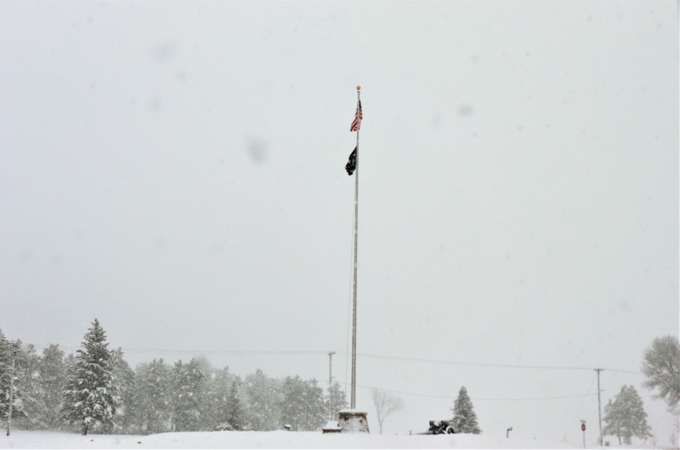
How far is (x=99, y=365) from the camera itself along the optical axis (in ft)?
165

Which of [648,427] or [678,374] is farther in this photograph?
[648,427]

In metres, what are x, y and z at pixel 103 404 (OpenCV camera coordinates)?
(-19.22, 14.60, 49.66)

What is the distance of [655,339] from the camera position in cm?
5250

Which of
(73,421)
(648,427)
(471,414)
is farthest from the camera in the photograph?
(648,427)

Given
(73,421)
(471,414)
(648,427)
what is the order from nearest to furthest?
1. (73,421)
2. (471,414)
3. (648,427)

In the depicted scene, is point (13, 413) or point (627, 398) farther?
point (627, 398)

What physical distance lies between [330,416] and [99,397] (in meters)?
30.2

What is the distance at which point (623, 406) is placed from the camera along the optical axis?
77.3 meters

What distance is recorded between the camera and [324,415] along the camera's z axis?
7294cm

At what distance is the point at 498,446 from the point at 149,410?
180ft

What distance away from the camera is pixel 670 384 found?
168 feet

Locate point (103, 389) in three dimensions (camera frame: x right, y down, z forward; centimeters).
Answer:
(-1936, 1339, 4988)

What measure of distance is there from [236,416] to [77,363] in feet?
50.9

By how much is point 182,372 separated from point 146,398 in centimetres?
438

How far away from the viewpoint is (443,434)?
1783cm

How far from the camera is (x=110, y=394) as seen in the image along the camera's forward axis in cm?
5041

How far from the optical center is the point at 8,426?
161ft

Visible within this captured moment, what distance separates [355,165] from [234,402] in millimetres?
41002

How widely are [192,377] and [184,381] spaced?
0.85 m

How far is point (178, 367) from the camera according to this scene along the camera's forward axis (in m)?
65.1

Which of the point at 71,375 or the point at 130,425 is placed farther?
the point at 130,425

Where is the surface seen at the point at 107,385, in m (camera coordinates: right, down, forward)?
(-19.24, 13.26, 50.44)
